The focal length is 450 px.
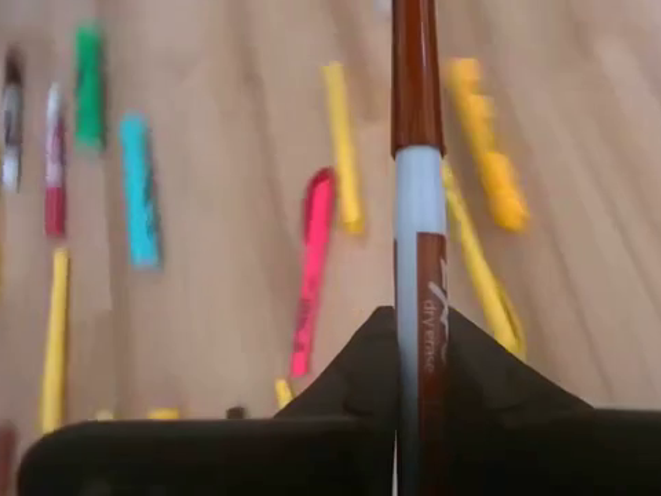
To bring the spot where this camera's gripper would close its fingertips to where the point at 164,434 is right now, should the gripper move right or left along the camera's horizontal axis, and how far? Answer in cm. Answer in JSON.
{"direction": "left", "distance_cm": 3.3}

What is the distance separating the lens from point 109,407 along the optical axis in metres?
0.309

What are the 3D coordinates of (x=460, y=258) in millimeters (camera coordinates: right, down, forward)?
(81, 6, 270)

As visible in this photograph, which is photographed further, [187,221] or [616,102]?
[187,221]

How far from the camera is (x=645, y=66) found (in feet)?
0.891

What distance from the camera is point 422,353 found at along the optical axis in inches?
3.30

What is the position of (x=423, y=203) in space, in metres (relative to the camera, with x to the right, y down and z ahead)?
(0.020, -0.009, 0.093)

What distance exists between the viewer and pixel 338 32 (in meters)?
0.344

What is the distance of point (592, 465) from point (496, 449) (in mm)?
23

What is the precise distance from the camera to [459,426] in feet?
0.247

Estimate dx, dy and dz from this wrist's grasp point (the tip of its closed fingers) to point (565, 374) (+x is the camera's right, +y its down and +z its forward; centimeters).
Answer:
(11.1, 5.1, 13.0)

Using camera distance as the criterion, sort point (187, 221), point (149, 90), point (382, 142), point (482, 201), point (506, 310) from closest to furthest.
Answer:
1. point (506, 310)
2. point (482, 201)
3. point (382, 142)
4. point (187, 221)
5. point (149, 90)

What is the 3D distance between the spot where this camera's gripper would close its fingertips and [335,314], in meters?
0.178

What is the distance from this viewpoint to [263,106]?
0.343m

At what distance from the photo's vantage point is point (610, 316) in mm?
239

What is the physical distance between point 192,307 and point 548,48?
0.989ft

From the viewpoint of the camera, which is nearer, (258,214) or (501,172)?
(501,172)

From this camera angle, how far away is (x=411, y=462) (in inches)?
3.04

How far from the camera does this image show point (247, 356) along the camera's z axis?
29.3 centimetres

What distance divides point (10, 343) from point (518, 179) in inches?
14.88

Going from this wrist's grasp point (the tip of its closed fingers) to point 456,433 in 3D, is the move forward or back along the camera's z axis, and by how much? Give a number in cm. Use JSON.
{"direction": "back", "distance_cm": 3.1}

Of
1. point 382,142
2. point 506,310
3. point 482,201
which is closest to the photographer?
point 506,310

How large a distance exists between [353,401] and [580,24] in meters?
0.335

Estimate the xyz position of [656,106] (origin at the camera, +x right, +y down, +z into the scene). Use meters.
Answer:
(0.206, -0.089, 0.263)

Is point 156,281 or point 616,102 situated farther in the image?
point 156,281

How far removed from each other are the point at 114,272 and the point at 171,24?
0.713 feet

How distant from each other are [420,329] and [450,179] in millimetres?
215
